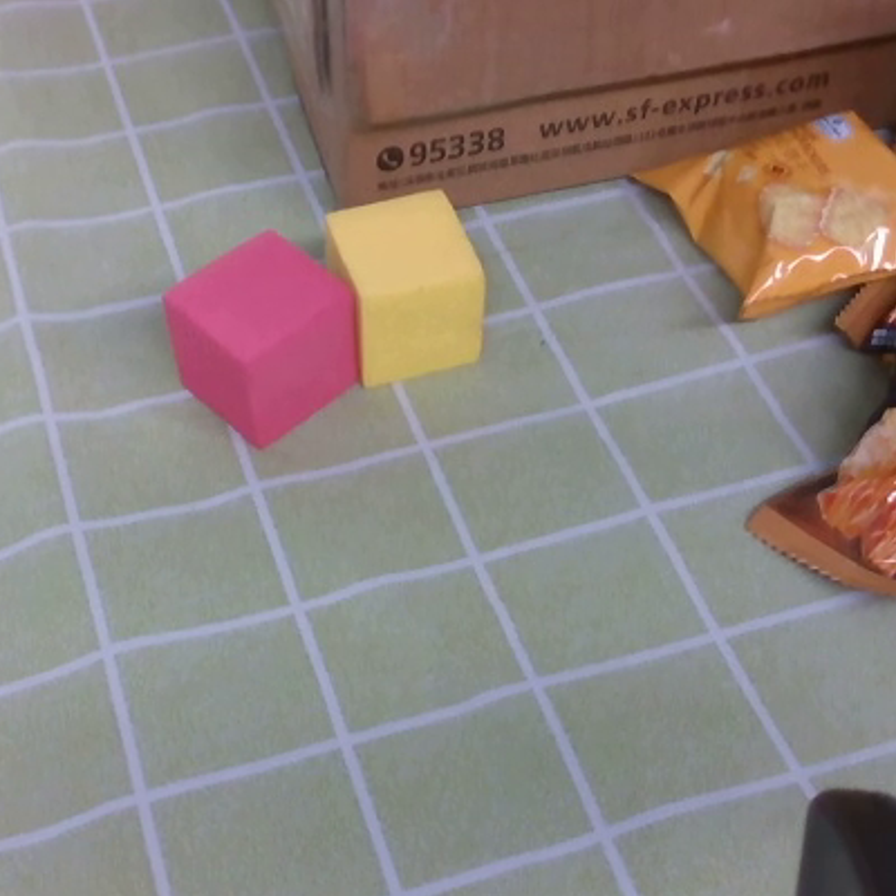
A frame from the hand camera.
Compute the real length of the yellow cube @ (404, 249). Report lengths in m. around 0.049 metres
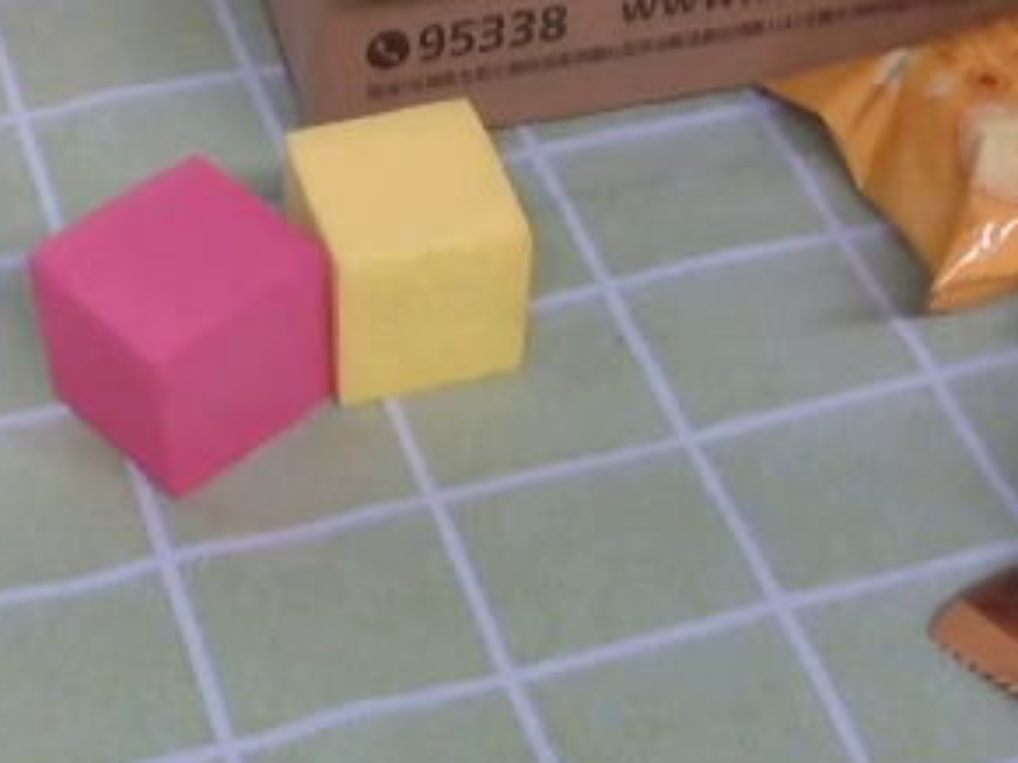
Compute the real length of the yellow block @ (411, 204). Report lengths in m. around 0.049 metres
